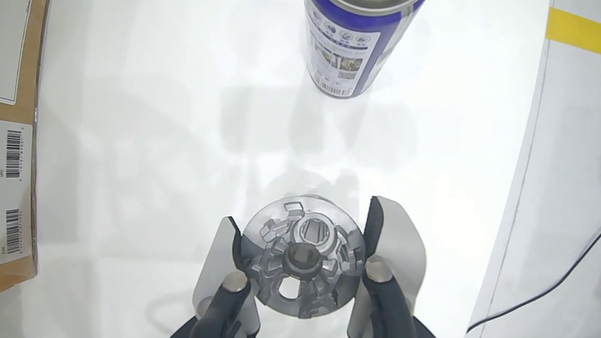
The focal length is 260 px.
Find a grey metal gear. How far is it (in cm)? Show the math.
Pixel: (303, 241)
Endpoints: (290, 198), (319, 314)
Apparent size = sqrt((319 - 290)^2 + (314 - 198)^2) = 120 px
True size ≈ 4.9 cm
Depth = focal length * true size / apparent size = 260 * 4.9 / 120 = 10.6 cm
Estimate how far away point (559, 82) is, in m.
0.71
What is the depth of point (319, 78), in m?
0.14
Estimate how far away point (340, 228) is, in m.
0.10
